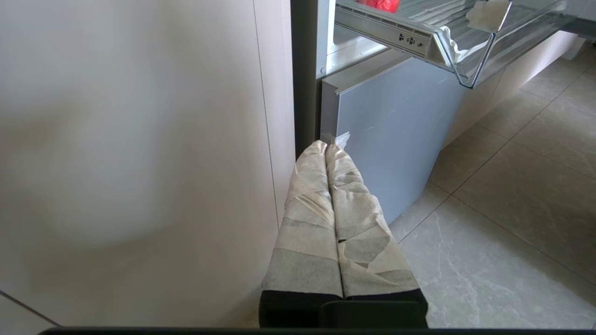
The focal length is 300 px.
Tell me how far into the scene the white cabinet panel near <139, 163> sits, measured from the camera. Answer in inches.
17.3 in

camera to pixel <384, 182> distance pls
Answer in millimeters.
908 mm

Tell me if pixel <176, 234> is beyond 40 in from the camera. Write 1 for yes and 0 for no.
0

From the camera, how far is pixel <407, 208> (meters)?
1.274 m

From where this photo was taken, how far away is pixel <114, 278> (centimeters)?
53.3 cm

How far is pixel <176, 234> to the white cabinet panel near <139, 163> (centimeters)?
18.6 cm

